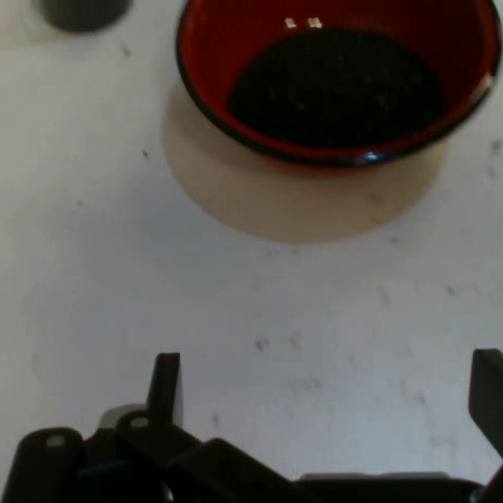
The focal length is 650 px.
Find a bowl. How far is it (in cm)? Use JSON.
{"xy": [341, 75], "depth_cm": 36.8}
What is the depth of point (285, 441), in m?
0.289
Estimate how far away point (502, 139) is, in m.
0.349
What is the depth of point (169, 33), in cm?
40.8
